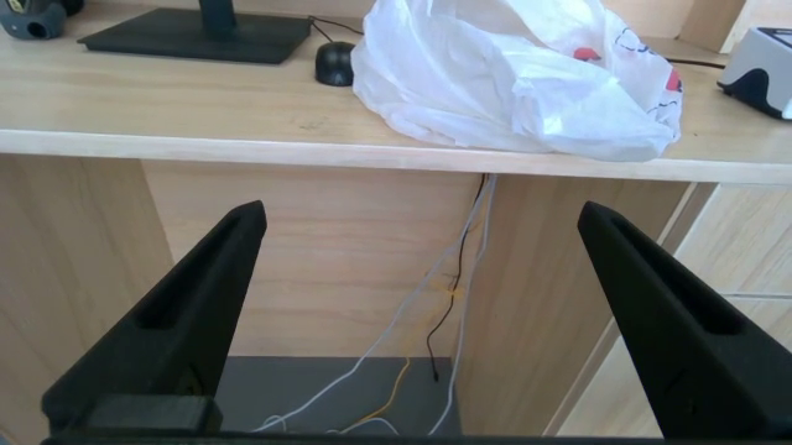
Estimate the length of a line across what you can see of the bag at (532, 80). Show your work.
Physical span ≈ 30.2 cm
Edge pixels: (354, 80), (678, 80)
Apparent span = 678 - 354 = 324 px
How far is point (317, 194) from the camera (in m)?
0.865
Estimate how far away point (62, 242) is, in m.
0.626
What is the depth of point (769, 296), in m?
0.470
